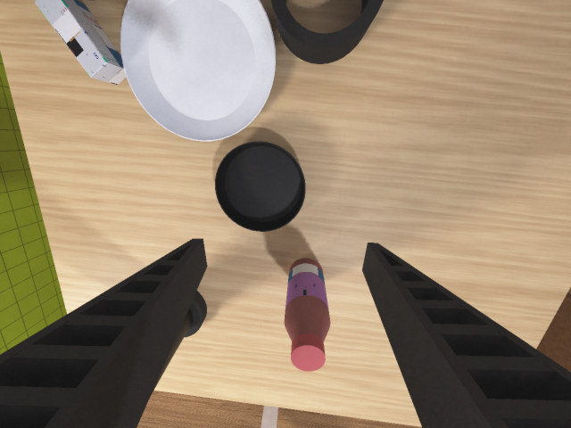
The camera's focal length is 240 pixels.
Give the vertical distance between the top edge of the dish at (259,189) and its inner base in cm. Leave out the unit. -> 2.0
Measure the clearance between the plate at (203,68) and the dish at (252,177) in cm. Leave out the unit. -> 1.4
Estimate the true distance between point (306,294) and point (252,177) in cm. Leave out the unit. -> 15.1
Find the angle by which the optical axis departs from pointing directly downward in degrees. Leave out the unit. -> 19
